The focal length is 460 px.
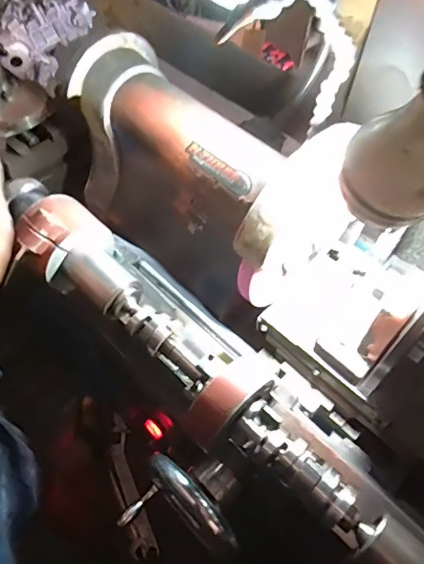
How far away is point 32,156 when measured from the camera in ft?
2.366

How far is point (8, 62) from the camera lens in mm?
1663

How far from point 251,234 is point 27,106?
458mm

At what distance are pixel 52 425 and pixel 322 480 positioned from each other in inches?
28.12

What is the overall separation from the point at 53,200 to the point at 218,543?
60.4 centimetres

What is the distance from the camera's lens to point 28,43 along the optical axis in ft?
5.555

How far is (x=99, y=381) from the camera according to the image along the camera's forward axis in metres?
0.953

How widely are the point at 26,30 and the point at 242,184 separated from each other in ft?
5.284

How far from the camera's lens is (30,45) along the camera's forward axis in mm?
1700

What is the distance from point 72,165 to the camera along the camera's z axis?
2.509 ft

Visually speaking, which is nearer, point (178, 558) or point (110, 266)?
point (110, 266)

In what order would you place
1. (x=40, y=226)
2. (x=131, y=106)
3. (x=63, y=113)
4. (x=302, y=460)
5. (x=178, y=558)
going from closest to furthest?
(x=302, y=460), (x=40, y=226), (x=131, y=106), (x=63, y=113), (x=178, y=558)

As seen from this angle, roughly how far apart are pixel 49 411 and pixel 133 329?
0.600 metres

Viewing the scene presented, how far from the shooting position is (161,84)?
1.846ft

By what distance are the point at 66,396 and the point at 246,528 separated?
1.402ft

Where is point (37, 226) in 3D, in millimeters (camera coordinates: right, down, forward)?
(-164, -52, 436)

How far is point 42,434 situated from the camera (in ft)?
3.000

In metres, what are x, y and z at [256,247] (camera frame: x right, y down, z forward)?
(0.039, -0.031, 0.407)

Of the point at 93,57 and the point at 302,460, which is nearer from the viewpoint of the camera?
the point at 302,460

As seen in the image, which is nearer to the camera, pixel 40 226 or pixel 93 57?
pixel 40 226

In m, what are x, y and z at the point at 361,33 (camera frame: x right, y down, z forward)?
(0.201, -0.333, 0.615)

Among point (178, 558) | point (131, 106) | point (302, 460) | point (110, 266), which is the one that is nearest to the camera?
point (302, 460)

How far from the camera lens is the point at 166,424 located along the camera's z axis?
0.653 m
